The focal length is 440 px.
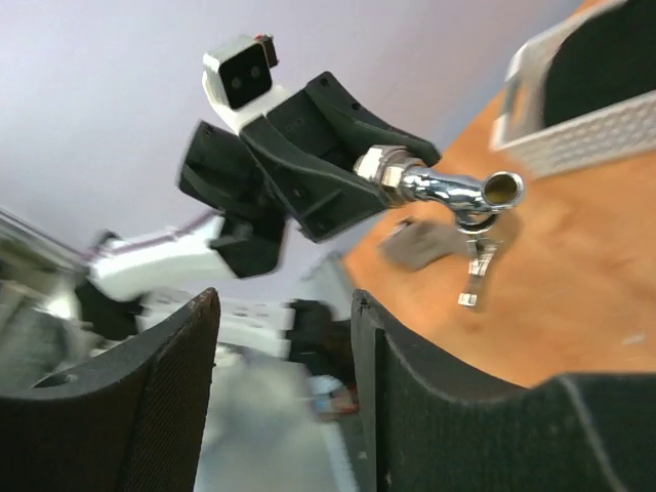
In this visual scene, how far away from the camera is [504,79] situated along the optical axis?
0.813 meters

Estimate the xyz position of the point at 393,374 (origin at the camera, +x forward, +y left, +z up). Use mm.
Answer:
(83, -12, -24)

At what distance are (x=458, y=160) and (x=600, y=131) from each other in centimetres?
26.7

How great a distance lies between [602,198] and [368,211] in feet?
1.285

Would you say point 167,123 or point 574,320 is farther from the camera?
point 167,123

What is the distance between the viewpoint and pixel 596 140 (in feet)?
1.731

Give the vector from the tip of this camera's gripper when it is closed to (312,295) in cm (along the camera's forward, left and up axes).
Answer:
(73.5, 1.9, -8.1)

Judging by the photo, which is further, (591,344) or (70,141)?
(70,141)

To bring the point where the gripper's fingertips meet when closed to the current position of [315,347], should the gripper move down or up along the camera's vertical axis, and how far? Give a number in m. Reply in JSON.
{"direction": "down", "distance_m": 0.116}

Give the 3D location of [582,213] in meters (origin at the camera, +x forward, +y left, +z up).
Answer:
(0.536, -0.301, 0.038)

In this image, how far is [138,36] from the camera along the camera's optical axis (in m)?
0.655

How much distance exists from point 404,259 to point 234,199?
383 mm

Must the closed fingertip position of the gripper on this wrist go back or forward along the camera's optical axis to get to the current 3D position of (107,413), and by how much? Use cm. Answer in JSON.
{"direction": "back", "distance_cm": 9.0}

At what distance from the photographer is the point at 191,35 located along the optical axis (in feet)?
2.200

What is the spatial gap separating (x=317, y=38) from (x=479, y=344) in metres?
0.529

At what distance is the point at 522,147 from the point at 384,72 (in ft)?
0.979

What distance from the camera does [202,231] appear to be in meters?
0.468

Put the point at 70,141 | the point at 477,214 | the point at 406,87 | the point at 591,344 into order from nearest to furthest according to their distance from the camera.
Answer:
the point at 477,214 < the point at 591,344 < the point at 70,141 < the point at 406,87

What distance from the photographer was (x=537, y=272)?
53.7cm

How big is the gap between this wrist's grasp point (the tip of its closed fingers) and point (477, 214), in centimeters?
12.4

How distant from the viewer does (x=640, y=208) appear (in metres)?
0.486

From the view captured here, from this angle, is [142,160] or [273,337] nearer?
[273,337]

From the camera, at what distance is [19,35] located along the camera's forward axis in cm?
62.0

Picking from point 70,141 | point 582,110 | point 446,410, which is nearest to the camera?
point 446,410

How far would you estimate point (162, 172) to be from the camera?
759mm

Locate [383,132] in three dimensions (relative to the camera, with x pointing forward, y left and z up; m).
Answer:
(0.292, -0.036, 0.075)

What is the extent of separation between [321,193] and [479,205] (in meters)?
0.112
